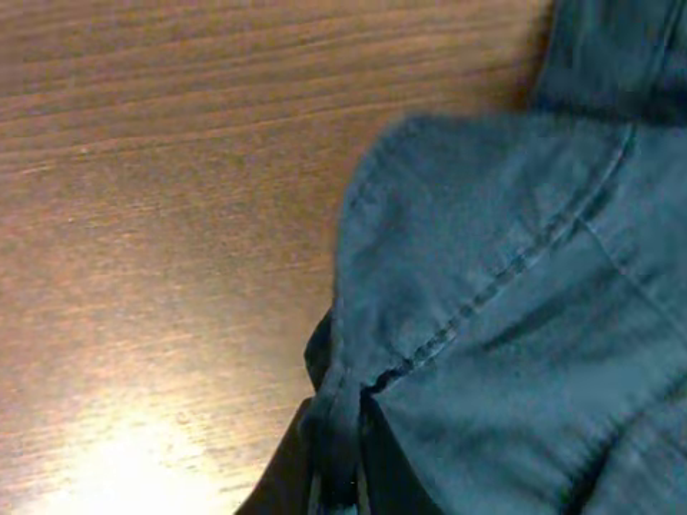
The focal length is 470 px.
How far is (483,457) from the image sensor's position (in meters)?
0.195

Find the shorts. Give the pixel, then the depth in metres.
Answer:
(558,286), 0.178 metres

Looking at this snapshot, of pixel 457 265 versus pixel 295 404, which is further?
pixel 295 404

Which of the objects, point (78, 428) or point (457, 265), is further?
point (78, 428)

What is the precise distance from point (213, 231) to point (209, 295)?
2.6 cm

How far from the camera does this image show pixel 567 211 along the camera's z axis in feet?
0.564

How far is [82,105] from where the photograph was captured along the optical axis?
0.170 metres

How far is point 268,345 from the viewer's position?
192mm

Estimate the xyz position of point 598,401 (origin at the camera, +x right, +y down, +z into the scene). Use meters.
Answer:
(0.107, 0.060, 0.193)

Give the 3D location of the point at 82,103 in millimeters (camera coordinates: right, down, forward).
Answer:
(-96, -57, 170)

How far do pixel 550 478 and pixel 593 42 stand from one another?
179 millimetres

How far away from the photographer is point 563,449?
19.9 centimetres

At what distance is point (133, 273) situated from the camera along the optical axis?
184mm

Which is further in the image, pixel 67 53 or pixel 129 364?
pixel 129 364

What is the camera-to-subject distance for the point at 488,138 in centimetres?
17.1

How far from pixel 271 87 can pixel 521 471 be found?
0.189m

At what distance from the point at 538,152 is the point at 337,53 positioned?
8.3 cm

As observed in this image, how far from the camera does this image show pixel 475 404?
0.614 ft
